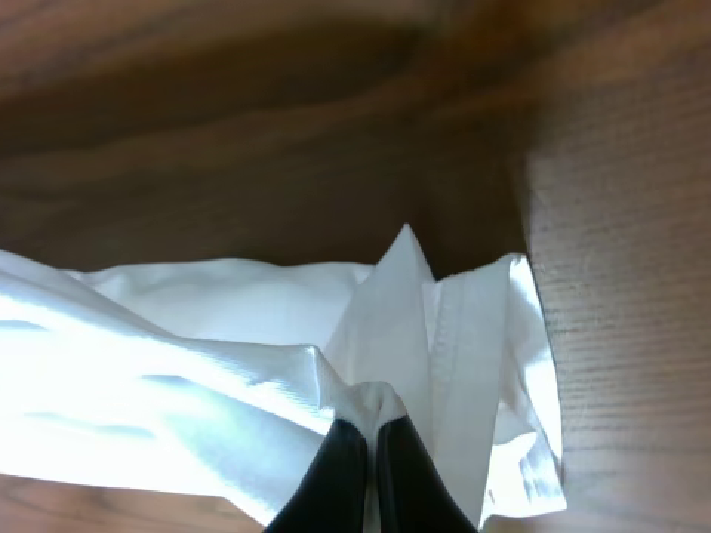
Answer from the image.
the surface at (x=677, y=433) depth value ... 19.3 centimetres.
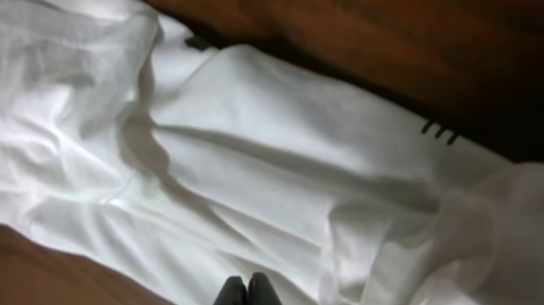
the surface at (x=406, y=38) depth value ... 15.7 centimetres.
